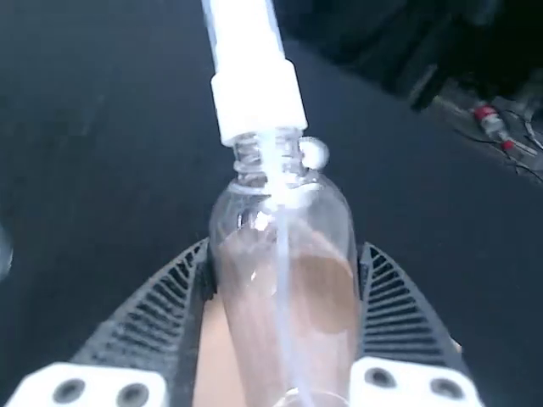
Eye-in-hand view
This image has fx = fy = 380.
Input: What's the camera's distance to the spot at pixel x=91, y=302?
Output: about 273 mm
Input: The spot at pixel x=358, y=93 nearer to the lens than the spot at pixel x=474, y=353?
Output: no
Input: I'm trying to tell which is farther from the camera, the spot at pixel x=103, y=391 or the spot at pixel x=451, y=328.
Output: the spot at pixel x=451, y=328
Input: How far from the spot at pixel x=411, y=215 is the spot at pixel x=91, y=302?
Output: about 261 mm
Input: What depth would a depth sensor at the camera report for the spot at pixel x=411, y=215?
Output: about 330 mm
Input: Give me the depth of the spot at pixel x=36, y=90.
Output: about 375 mm
